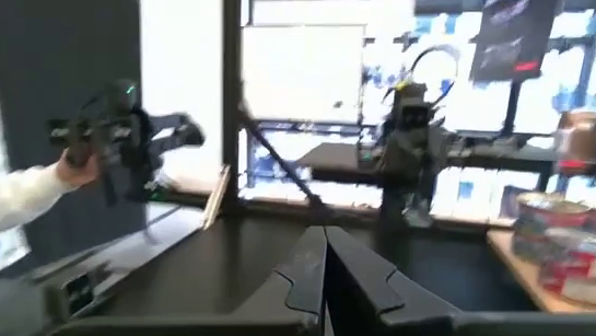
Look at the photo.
For this image, is point <415, 265> less than 450 millimeters away from the camera? Answer in JSON.
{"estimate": false}

Which one is more distant from the lens: point <544, 31> or point <404, 116>? Answer in JSON.
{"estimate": "point <544, 31>"}

how far between point <305, 43> and point <404, 116>
(in mm) Answer in JSON.
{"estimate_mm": 2572}

Pick the farther one: point <161, 203> or point <318, 24>. Answer in JSON.
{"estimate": "point <318, 24>"}

Point <318, 24> from point <544, 31>, distance (mm)? Answer in JSON.
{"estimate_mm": 2129}

Q: distance between point <415, 265> and point <161, 203> (mm)? Answer in JSON.
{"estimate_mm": 572}

For point <305, 43> and point <441, 268>, which is farther from the camera? Answer in JSON.
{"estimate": "point <305, 43>"}

